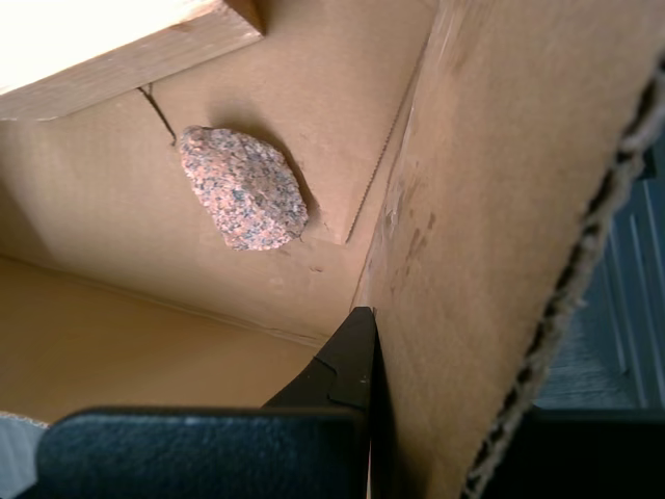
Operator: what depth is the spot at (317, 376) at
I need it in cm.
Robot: Approximately 6.7 cm.
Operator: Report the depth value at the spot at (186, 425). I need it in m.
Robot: The camera is 0.035 m from the spot at (186, 425).
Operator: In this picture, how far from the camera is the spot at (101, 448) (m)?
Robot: About 0.035 m from the camera.
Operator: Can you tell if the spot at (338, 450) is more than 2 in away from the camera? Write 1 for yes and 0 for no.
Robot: 0
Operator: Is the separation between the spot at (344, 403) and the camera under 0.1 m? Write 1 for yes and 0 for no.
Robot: 1
